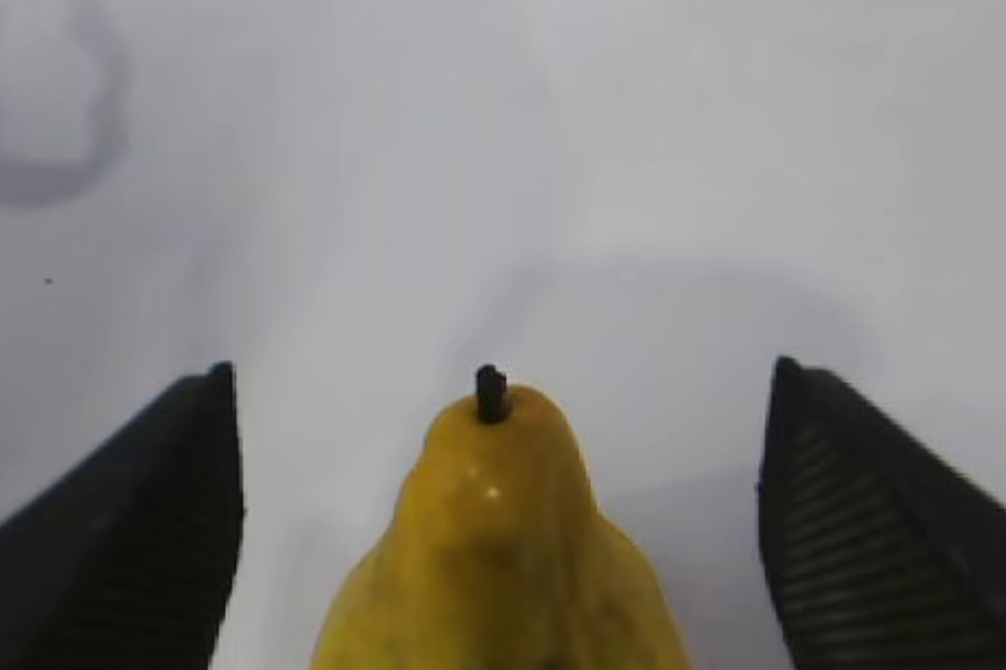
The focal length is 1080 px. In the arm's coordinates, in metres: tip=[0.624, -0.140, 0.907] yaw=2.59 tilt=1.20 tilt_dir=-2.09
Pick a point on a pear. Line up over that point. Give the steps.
Pear: pixel (503, 631)
Spot straight below the gripper: (515, 582)
Gap right in the picture ≈ -0.003 m
Gap up in the picture ≈ -0.003 m
Picture right, in the arm's axes = (cos(yaw), sin(yaw)) = (cos(2.59), sin(2.59)) = (-0.852, 0.524)
Picture up, in the arm's axes = (-sin(yaw), cos(yaw)) = (-0.524, -0.852)
Move = gap right × picture right + gap up × picture up = -0.003 × (-0.852, 0.524) + (-0.003) × (-0.524, -0.852) = (0.004, 0.001) m
Target = tip + move = (0.624, -0.140) + (0.004, 0.001) = (0.628, -0.139) m
Distance to move = √(0.004² + 0.001²) = 0.004 m
Lined up to begin with (within 0.02 m)? 0.004 < 0.02, so yes
